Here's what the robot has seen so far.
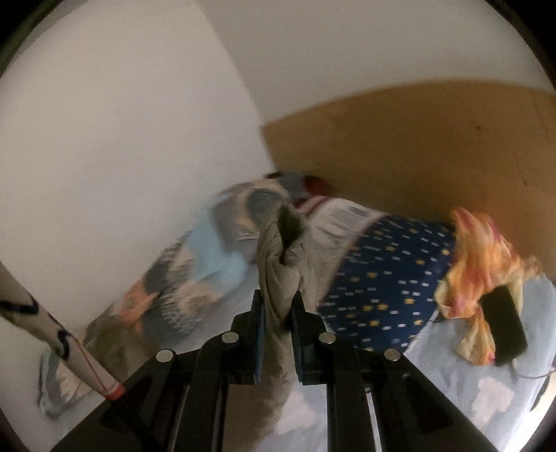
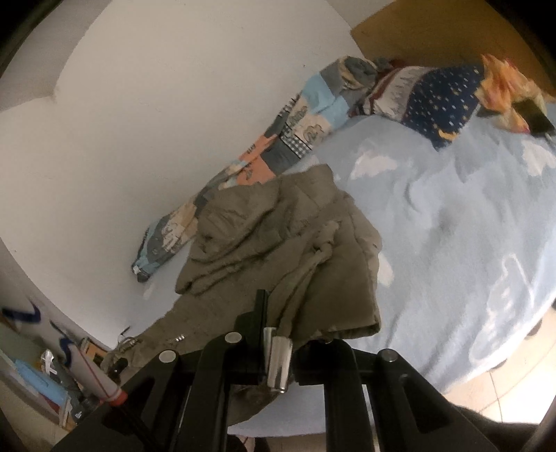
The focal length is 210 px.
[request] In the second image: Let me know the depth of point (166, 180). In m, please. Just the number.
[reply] 1.371
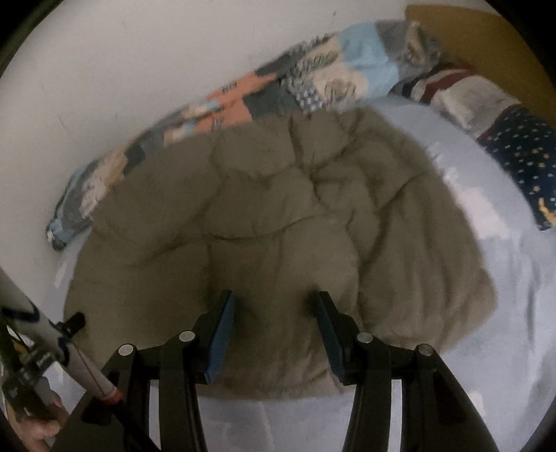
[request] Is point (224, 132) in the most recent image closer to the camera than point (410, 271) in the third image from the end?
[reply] yes
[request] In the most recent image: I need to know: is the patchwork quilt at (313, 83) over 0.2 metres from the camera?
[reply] yes
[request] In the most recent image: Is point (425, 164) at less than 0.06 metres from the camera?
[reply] no
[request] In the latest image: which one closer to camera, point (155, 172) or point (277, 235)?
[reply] point (277, 235)
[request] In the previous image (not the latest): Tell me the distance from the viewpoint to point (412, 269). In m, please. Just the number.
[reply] 0.235
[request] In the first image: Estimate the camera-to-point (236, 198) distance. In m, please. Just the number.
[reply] 0.624
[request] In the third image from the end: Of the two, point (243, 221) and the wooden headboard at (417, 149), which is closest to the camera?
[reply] wooden headboard at (417, 149)
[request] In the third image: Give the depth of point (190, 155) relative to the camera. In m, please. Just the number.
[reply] 0.220
